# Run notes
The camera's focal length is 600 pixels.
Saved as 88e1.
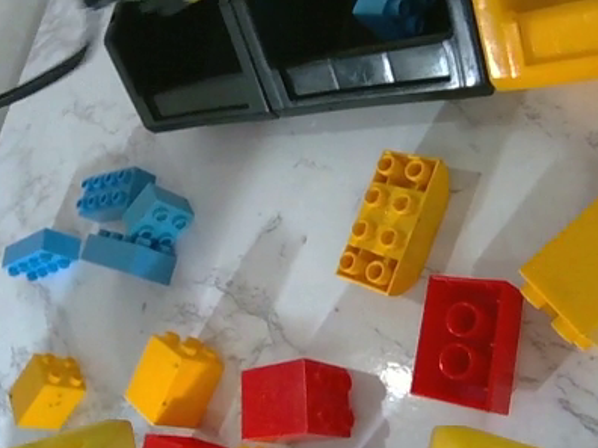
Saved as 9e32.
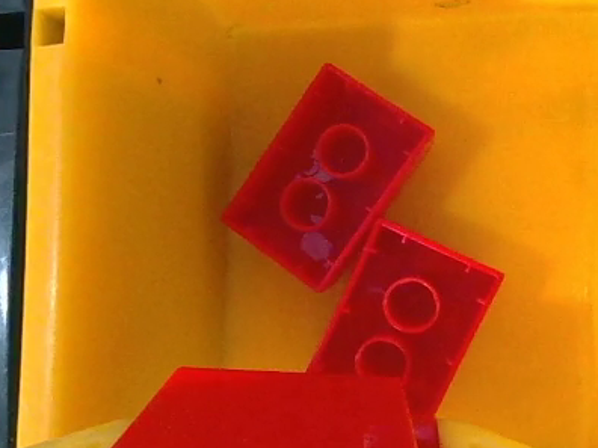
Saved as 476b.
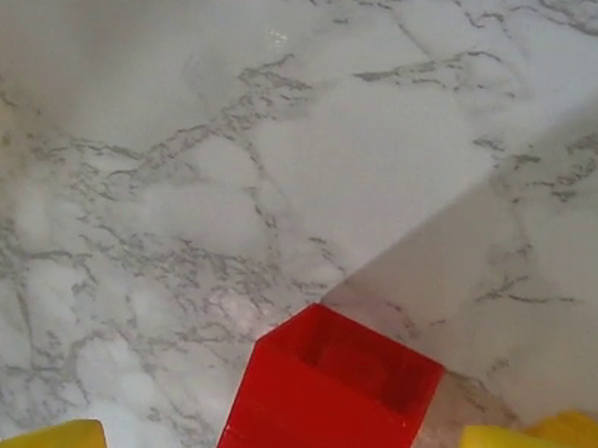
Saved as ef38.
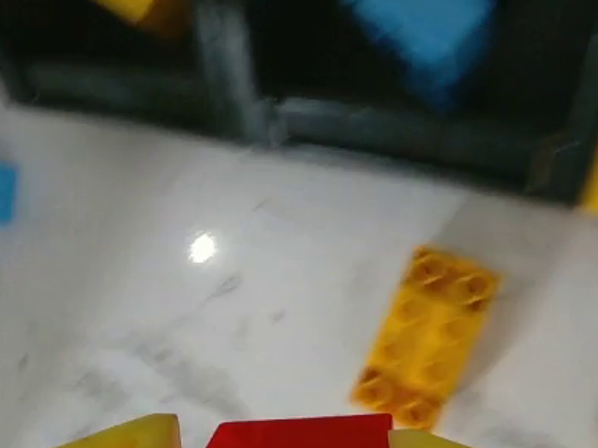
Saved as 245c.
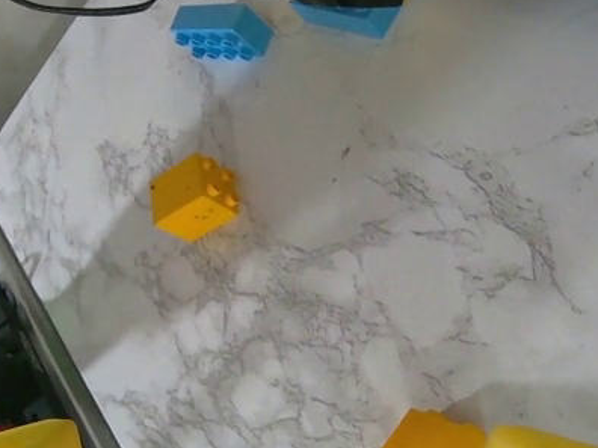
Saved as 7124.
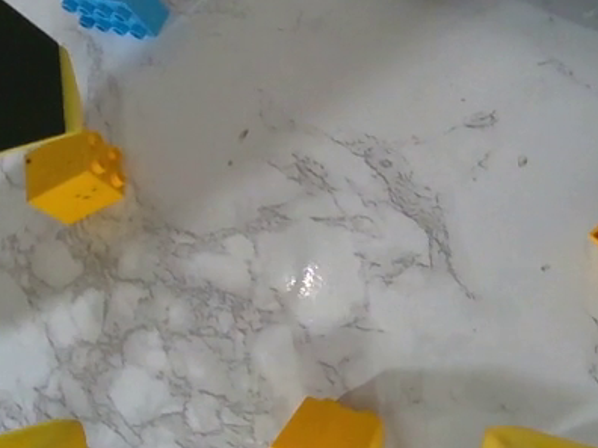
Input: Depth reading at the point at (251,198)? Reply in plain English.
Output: Its depth is about 28.8cm.
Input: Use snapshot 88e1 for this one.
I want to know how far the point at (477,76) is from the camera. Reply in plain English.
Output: 24.4cm or so.
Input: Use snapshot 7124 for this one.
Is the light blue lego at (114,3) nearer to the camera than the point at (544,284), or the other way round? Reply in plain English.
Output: The point at (544,284) is nearer.
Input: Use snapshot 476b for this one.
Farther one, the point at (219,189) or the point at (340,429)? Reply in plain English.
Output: Looks like the point at (219,189).
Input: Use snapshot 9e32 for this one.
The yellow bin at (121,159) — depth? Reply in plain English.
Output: 11.8cm, roughly.
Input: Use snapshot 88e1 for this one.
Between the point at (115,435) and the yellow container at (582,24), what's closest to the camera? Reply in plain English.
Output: The point at (115,435).
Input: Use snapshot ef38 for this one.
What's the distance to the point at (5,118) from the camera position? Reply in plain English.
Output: Looks like 30.6cm.
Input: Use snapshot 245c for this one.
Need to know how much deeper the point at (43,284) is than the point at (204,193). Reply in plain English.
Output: By about 10.9cm.
